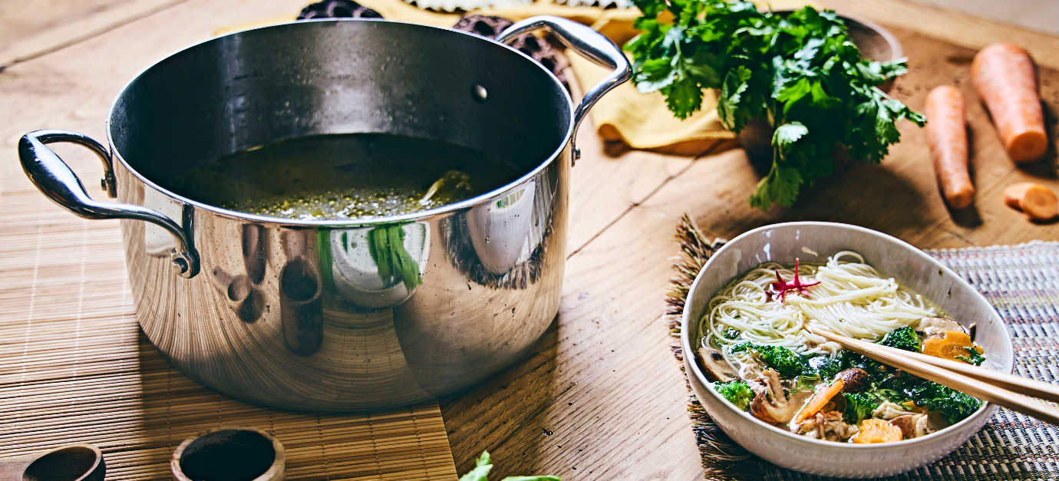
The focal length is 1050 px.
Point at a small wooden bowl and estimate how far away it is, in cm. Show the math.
Location: (867, 47)
Endpoints: (744, 149), (889, 32)
Span in the image = sqrt((889 - 744)^2 + (149 - 32)^2) = 186 px
Physical span ≈ 13.8 cm
Distance from the camera = focal length * physical span / span in the image = 1050 * 13.8 / 186 = 77.9 cm
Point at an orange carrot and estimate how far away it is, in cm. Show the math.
Location: (949, 144)
Endpoints: (941, 85), (958, 208)
Span in the image = sqrt((958 - 941)^2 + (208 - 85)^2) = 124 px
Physical span ≈ 9.0 cm
Distance from the camera = focal length * physical span / span in the image = 1050 * 9.0 / 124 = 76.2 cm
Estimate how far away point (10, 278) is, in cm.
63.6
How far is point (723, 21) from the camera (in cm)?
70.0
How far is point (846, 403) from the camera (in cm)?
52.3
